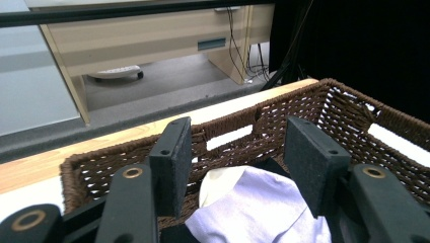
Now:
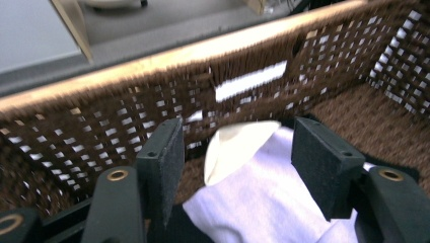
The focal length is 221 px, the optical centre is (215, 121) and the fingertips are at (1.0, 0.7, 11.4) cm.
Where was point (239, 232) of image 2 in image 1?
[224, 237]
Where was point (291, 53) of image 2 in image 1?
[254, 119]
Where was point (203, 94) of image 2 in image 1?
[198, 145]
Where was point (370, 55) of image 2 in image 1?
[311, 118]
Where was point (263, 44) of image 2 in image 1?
[235, 113]
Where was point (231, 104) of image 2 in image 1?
[217, 153]
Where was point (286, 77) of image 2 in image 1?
[253, 134]
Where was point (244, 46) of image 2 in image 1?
[224, 115]
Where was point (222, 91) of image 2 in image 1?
[211, 143]
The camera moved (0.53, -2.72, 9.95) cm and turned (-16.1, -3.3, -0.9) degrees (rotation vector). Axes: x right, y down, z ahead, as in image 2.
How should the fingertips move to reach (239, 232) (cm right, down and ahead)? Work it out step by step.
Match in image 1: (224, 237)
Lens distortion: small
Corrected for the turn = (224, 237) rotated by (16.1, 3.3, 0.9) degrees = (234, 167)
Disparity in y = 167 - 232 = -65 px
Pixels from centre = 167 - 121 = 46 px
Depth = (focal length * move down - pixels from centre * move ahead) / disparity = (221 * (-2.72) - 46 * 9.95) / (-65) = (-601.12 - 457.7) / (-65) = -1058.82 / (-65) = 16.3 cm
Right of the camera = (x - centre x) * depth / focal length = (239 - 215) * 16.3 / 221 = 1.8 cm
Down from the camera = (y - centre y) * depth / focal length = (232 - 121) * 16.3 / 221 = 8.2 cm
From the fingertips = (right, down, depth) - fingertips = (1.8, 8.2, 16.3) - (1.0, 0.7, 11.4) = (0.8, 7.5, 4.9) cm
Between the fingers? no
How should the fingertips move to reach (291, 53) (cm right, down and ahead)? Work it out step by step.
Match in image 1: (254, 119)
Lens distortion: small
Corrected for the turn = (254, 119) rotated by (16.1, 3.3, 0.9) degrees = (270, 55)
Disparity in x = 270 - 291 = -21 px
Pixels from centre = 270 - 215 = 55 px
Depth = (focal length * move right - pixels from centre * move ahead) / disparity = (221 * 0.53 - 55 * 9.95) / (-21) = (117.13 - 547.25) / (-21) = -430.12 / (-21) = 20.5 cm
Right of the camera = (x - centre x) * depth / focal length = (291 - 215) * 20.5 / 221 = 7.0 cm
Down from the camera = (y - centre y) * depth / focal length = (53 - 121) * 20.5 / 221 = -6.3 cm
From the fingertips = (right, down, depth) - fingertips = (7.0, -6.3, 20.5) - (1.0, 0.7, 11.4) = (6.0, -7.0, 9.1) cm
Between the fingers? no
